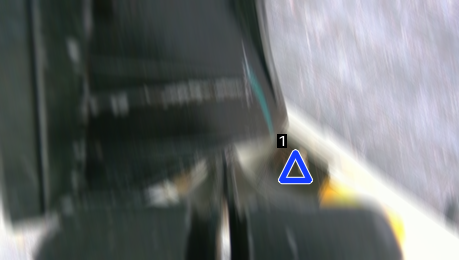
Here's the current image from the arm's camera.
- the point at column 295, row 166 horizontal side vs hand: right
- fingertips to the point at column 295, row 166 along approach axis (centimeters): 1.8
